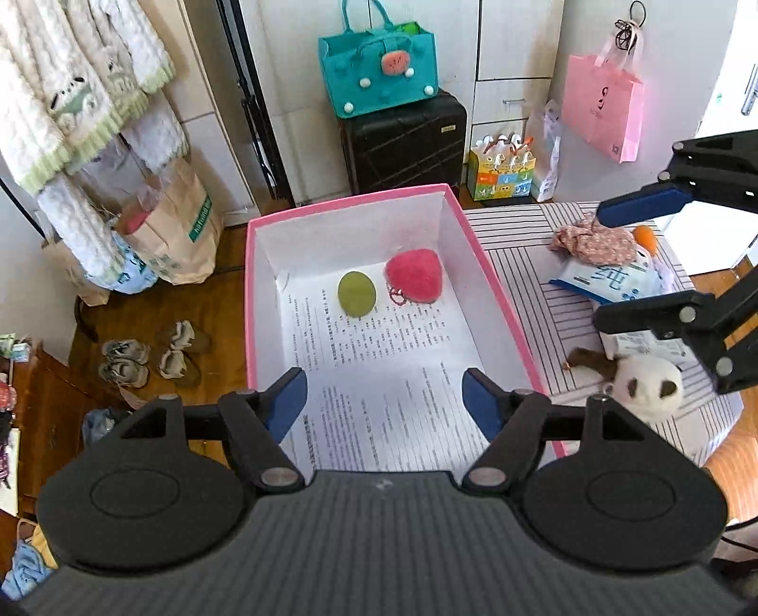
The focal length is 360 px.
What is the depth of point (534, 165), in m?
1.220
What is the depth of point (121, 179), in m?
0.998
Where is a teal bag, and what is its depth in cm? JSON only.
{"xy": [385, 67], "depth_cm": 73.5}
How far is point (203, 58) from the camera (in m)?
0.811
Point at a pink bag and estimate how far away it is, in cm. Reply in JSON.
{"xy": [604, 95], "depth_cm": 76.2}
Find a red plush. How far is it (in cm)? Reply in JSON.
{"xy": [414, 272], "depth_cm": 37.6}
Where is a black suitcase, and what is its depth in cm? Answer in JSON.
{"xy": [414, 144], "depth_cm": 91.6}
